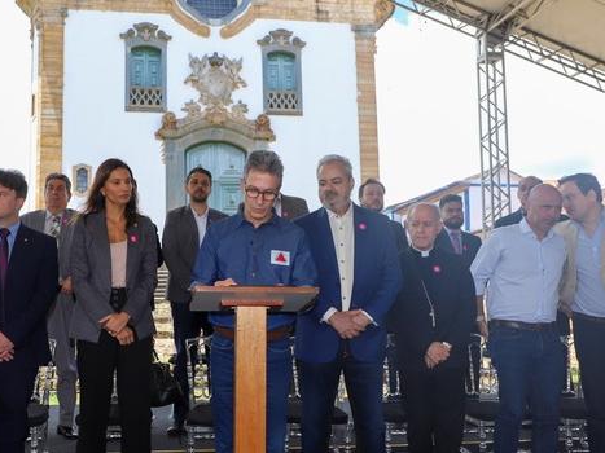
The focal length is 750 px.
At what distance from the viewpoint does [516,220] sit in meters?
6.46

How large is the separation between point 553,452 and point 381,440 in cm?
136

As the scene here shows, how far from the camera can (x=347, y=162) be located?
172 inches

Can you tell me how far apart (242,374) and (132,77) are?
48.1 ft

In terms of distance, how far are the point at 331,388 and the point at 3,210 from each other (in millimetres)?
2246

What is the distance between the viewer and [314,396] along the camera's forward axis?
13.8ft

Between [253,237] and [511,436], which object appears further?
[511,436]

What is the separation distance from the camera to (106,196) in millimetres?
4444

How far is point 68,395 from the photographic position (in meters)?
5.91

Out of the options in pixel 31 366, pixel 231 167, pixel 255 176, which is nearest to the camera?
pixel 255 176

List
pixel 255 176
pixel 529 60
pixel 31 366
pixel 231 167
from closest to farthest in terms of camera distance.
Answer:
pixel 255 176, pixel 31 366, pixel 529 60, pixel 231 167

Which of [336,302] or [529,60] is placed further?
[529,60]

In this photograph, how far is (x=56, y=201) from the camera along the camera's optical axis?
243 inches

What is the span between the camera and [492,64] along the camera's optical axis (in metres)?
13.4

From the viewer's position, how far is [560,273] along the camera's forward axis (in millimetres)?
5060

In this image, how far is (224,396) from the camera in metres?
3.82

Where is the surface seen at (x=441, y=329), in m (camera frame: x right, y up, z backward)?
(0.85, -0.64, -4.70)

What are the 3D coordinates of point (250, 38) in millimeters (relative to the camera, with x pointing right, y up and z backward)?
(-1210, 4397, -17458)

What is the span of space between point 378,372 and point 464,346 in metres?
0.76

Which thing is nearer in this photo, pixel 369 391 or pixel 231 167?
pixel 369 391

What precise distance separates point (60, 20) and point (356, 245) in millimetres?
14085

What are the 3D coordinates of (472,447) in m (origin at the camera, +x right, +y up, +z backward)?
(1.30, -1.70, -5.88)

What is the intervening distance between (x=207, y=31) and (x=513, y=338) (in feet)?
45.5
